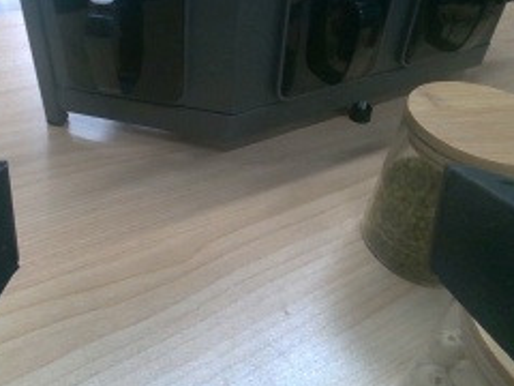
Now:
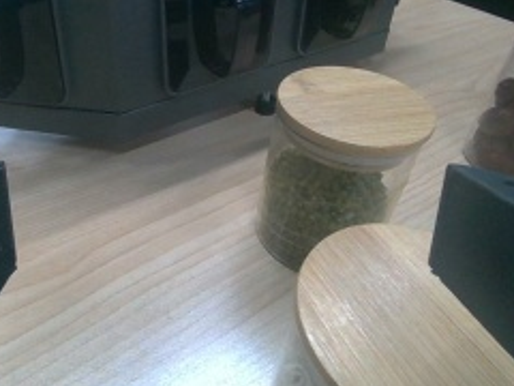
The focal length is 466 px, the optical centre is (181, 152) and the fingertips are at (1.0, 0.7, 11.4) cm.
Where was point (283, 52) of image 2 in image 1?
[386, 62]
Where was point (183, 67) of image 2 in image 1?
[291, 72]
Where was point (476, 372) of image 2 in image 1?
out of view
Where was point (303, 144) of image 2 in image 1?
[435, 158]
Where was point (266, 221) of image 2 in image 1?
[378, 228]
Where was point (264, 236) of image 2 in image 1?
[373, 242]
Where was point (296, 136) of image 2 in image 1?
[429, 150]
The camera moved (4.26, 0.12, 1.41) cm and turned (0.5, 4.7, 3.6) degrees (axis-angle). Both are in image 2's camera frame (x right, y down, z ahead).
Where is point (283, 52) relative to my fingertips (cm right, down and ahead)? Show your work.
Same point in image 1: (386, 62)
Lens distortion: small
With the camera's turn undone = (386, 62) rotated by (-0.5, -4.7, -3.6) degrees = (336, 58)
Parallax in x = 336 - 283 = 53 px
Pixels from centre = 336 - 181 = 155 px
Depth = (focal length × move right - pixels from centre × move ahead) / parallax = (466 × 4.26 - 155 × 1.41) / 53 = (1985.16 - 218.55) / 53 = 1766.61 / 53 = 33.3 cm
Right of the camera = (x - centre x) × depth / focal length = (283 - 181) × 33.3 / 466 = 7.3 cm
Down from the camera = (y - centre y) × depth / focal length = (52 - 152) × 33.3 / 466 = -7.1 cm
Offset = (right, down, depth) - fingertips = (7.3, -7.1, 33.3) - (1.0, 0.7, 11.4) = (6.3, -7.8, 21.9) cm
Between the fingers? no
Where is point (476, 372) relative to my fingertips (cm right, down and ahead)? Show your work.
Same point in image 1: out of view, so can't triangulate
Estimated depth ≈ 10.9 cm
Right of the camera = (x - centre x) × depth / focal length = (476 - 181) × 10.9 / 466 = 6.9 cm
Down from the camera = (y - centre y) × depth / focal length = (372 - 152) × 10.9 / 466 = 5.1 cm
Offset = (right, down, depth) - fingertips = (6.9, 5.1, 10.9) - (1.0, 0.7, 11.4) = (5.9, 4.4, -0.5) cm
Between the fingers? no
